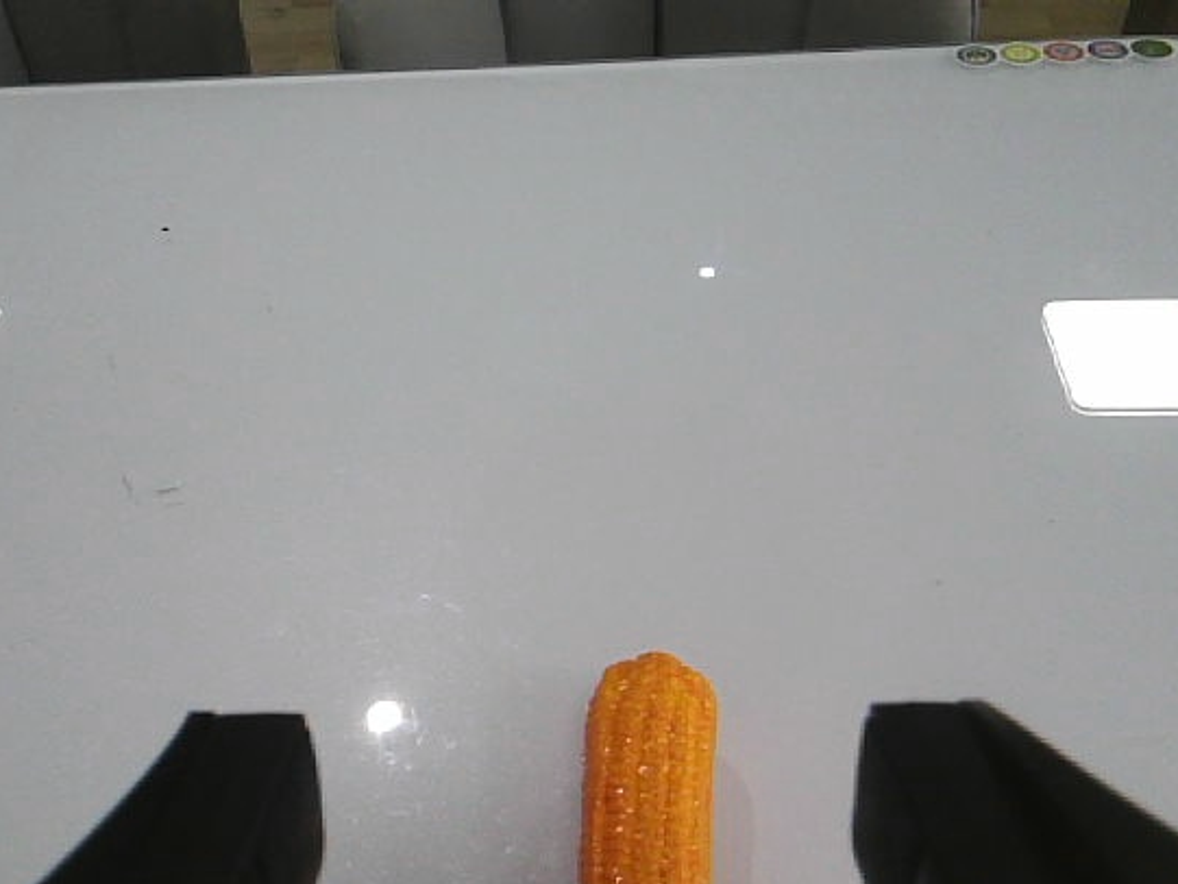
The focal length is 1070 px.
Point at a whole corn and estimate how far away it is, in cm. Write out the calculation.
Location: (649, 728)
Endpoints: (582, 847), (711, 851)
Size in pixels = √((711 − 582)² + (851 − 847)²) = 129 px
Real size ≈ 4.1 cm
Depth = focal length × real size ÷ size in pixels = 1070 × 4.1 ÷ 129 = 34.0 cm
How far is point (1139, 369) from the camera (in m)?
0.53
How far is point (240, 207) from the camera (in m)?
0.67
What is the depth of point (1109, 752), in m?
0.40
